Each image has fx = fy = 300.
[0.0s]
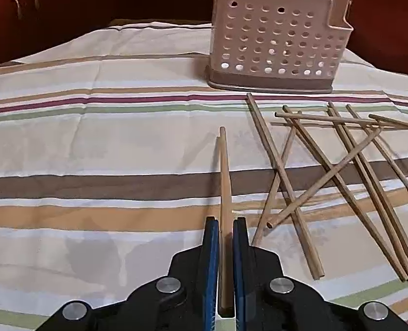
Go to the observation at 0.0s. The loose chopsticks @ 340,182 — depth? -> 28.1 cm.
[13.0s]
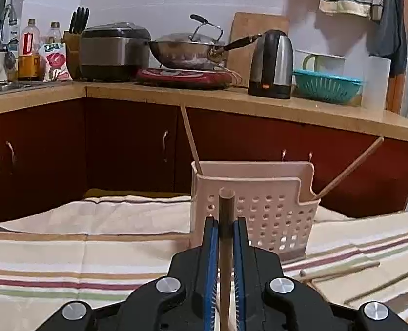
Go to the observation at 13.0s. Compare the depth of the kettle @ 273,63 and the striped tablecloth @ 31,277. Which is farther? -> The kettle.
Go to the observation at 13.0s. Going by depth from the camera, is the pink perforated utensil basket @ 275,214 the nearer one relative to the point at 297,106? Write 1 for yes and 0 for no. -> 1
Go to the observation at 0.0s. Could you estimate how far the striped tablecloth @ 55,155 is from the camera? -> 29.1 cm.
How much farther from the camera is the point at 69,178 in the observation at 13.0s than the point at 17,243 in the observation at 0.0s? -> 74.1 cm.
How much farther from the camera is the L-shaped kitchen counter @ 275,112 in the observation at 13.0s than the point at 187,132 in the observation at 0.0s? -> 46.0 cm.
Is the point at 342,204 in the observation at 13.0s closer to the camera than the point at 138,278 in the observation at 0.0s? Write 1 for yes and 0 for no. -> 0
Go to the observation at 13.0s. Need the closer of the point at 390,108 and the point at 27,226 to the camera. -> The point at 27,226.
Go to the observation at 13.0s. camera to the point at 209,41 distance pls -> 100.7 cm.
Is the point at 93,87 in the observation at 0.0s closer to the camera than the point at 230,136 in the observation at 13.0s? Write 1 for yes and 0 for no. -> 1
